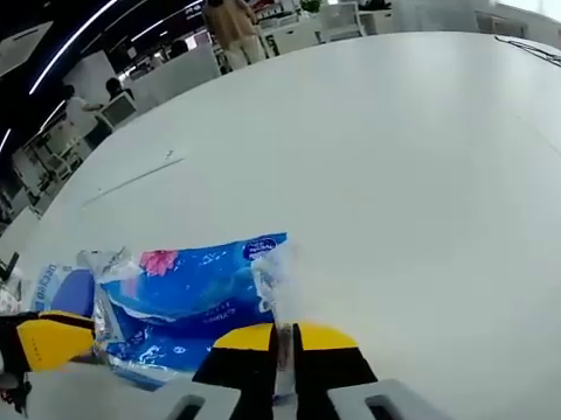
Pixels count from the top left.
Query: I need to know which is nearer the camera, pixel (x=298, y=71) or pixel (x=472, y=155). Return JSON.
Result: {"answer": "pixel (x=472, y=155)"}
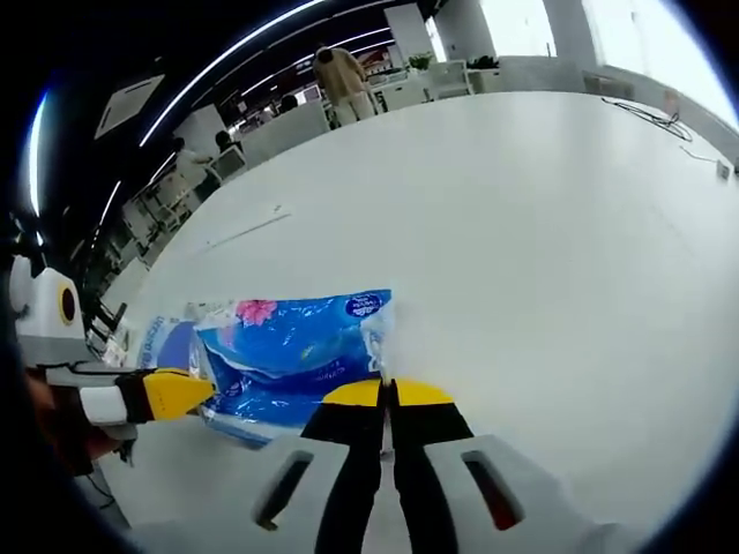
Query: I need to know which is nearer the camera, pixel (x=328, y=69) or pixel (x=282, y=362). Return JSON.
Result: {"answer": "pixel (x=282, y=362)"}
